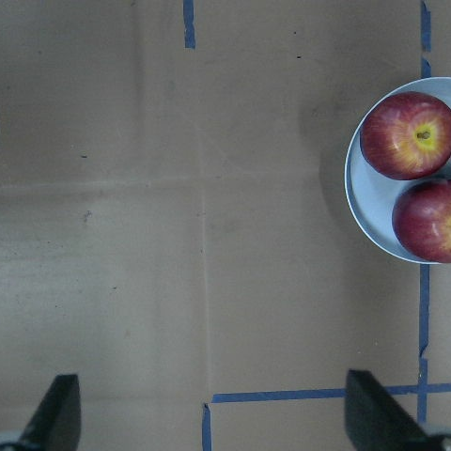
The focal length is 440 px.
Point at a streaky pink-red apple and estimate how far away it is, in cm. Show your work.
Location: (408, 135)
Opposite edges: (367, 114), (449, 156)
Span in pixels = √((449 − 367)² + (156 − 114)²) = 92 px
Real span ≈ 7.8 cm
Depth = focal length × real span / span in pixels = 440 × 7.8 / 92 = 37.3 cm
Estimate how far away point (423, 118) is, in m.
0.371
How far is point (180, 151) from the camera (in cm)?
44.6
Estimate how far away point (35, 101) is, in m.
0.440
